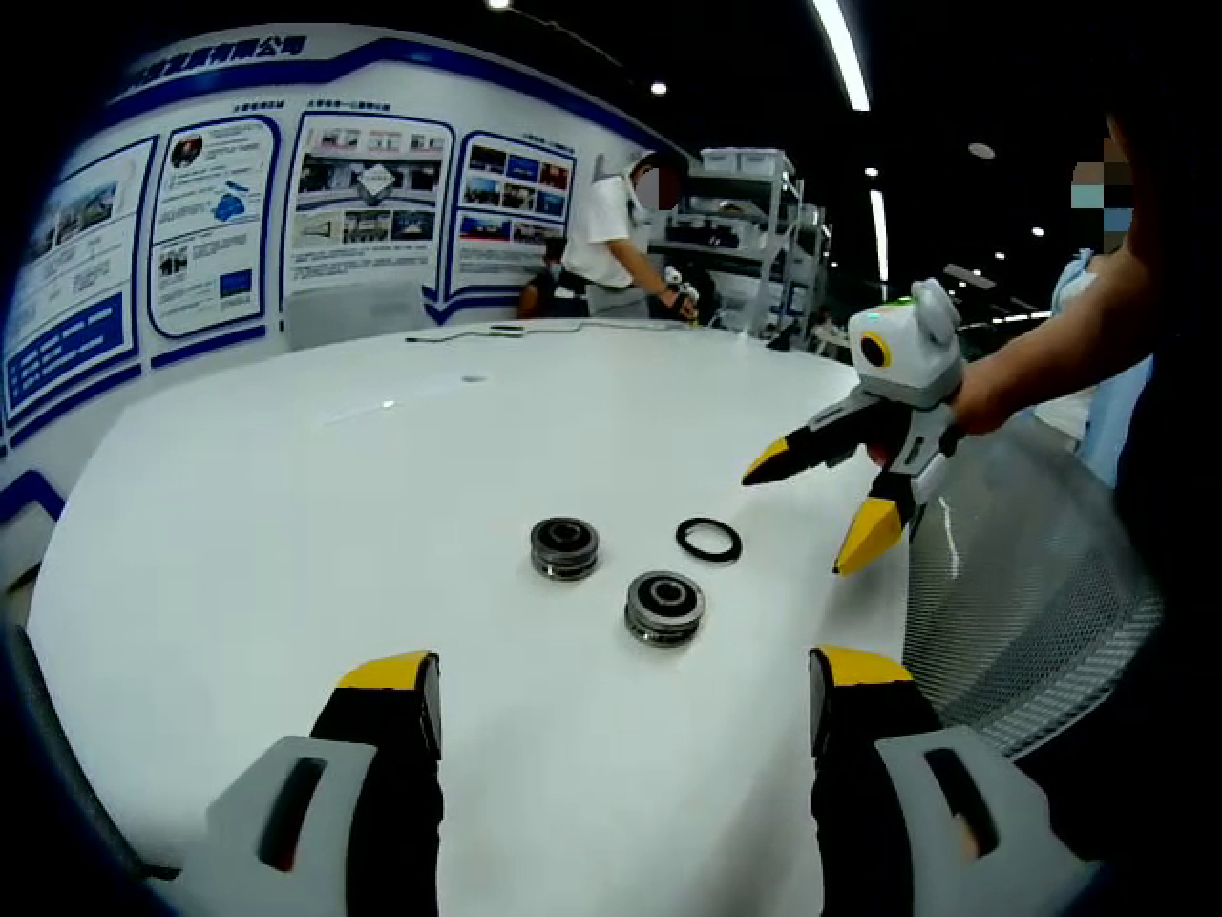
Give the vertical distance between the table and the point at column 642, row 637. roughly 0.0 inches
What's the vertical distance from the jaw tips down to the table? roughly 2.4 inches
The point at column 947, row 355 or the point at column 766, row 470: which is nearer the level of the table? the point at column 766, row 470
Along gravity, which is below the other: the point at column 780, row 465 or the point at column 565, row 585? the point at column 565, row 585
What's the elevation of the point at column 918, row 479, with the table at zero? roughly 4.0 inches
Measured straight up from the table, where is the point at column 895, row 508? roughly 3.4 inches
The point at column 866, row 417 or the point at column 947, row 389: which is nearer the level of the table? the point at column 866, row 417
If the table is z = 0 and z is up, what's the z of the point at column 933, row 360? roughly 6.4 inches
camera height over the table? roughly 6.5 inches
